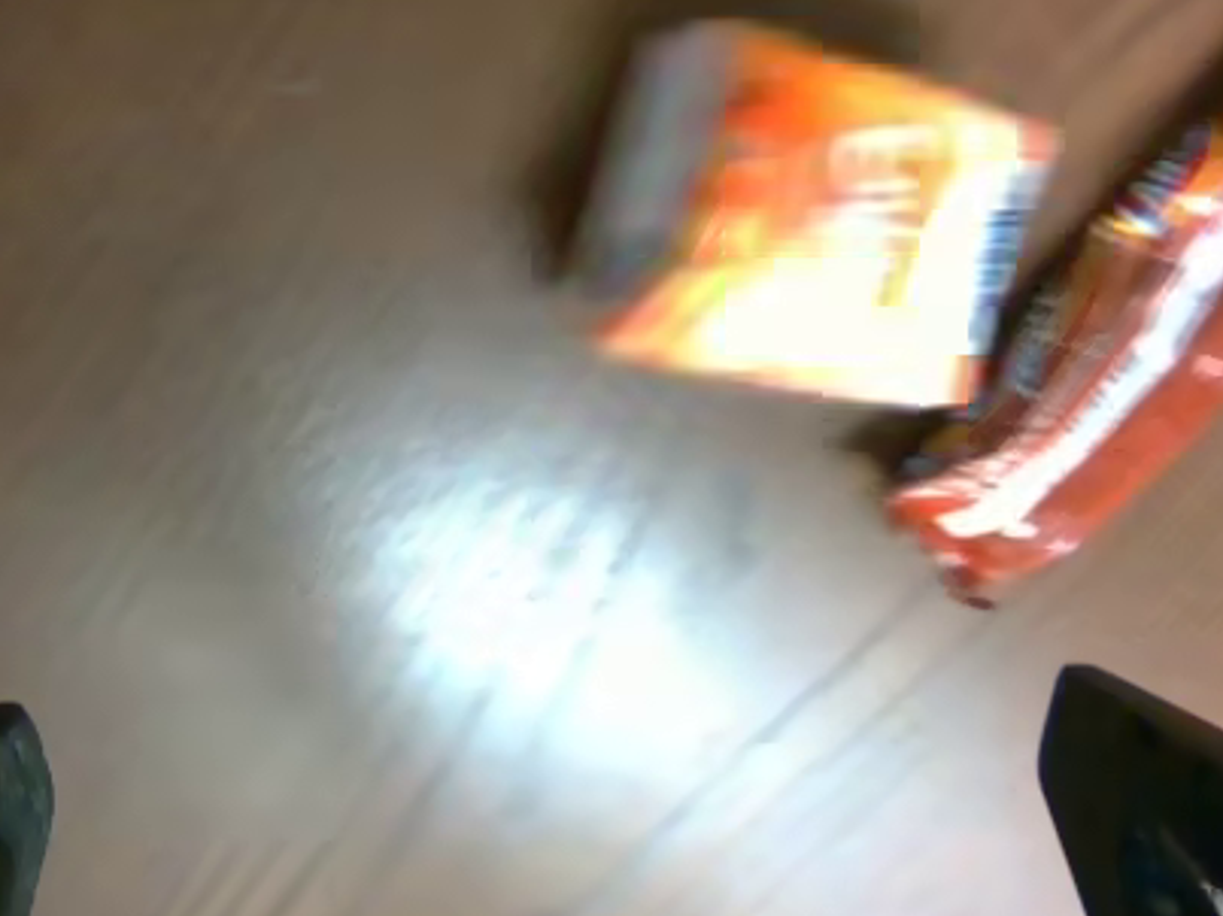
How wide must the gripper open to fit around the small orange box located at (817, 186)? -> 2.9 inches
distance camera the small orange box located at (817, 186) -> 6.1 inches
